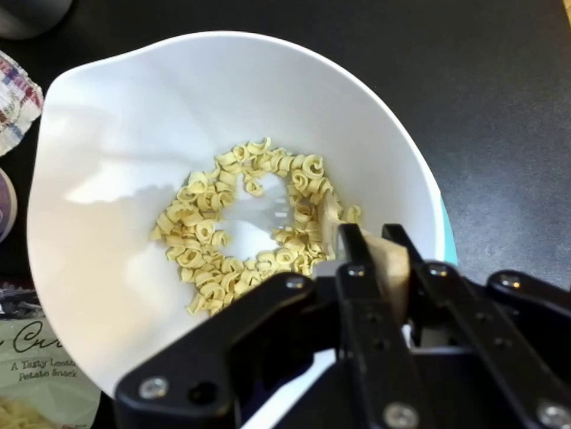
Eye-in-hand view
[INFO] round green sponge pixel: not in this picture
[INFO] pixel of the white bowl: (97, 250)
